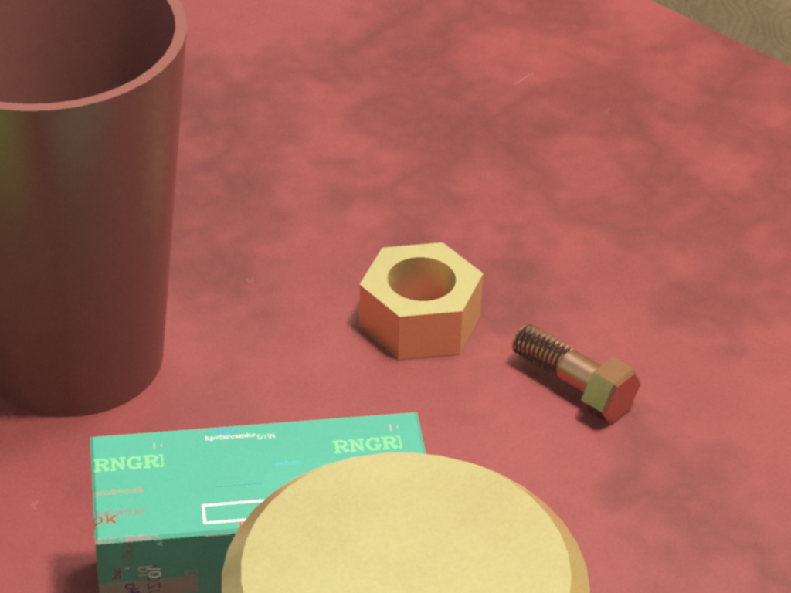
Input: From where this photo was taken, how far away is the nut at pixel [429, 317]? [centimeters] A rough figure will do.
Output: roughly 65 centimeters
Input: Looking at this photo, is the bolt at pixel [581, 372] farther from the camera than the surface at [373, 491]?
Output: yes
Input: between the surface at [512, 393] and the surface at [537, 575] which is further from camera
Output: the surface at [512, 393]
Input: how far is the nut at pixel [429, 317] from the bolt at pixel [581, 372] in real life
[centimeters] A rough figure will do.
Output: roughly 5 centimeters
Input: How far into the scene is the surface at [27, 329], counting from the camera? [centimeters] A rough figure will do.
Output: roughly 61 centimeters
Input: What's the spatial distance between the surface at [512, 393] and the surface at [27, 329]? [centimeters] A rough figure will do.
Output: roughly 14 centimeters
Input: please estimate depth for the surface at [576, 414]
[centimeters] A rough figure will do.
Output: roughly 64 centimeters
